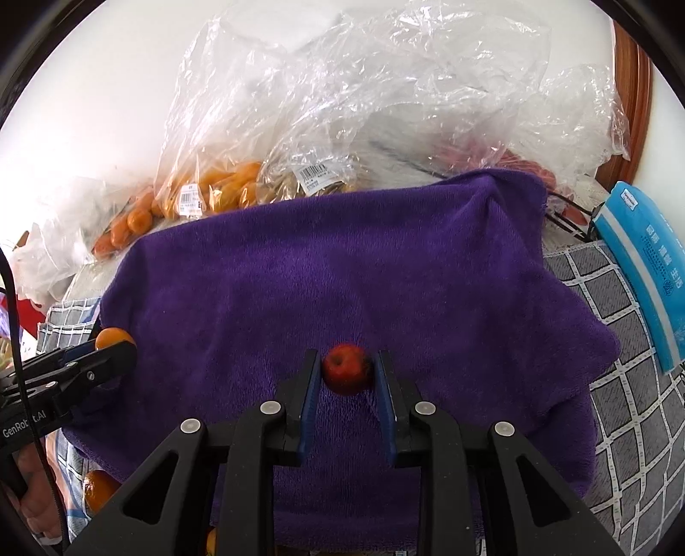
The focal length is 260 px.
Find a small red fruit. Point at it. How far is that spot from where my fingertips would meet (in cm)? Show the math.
Where the fingertips would meet: at (350, 364), depth ≈ 12.9 cm
Small red fruit: at (346, 374), depth ≈ 10.9 cm
Forward = object depth − fingertip depth = 10.9 − 12.9 = -2.0 cm
Right of the fingertips ≈ -0.2 cm
Down from the fingertips ≈ -0.1 cm
Straight-line distance = √(forward² + right² + down²) = √((-2.0)² + (-0.2)² + (-0.1)²) = 2.0 cm
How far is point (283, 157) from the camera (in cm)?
20.6
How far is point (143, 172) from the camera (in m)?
0.300
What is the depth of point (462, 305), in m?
0.149
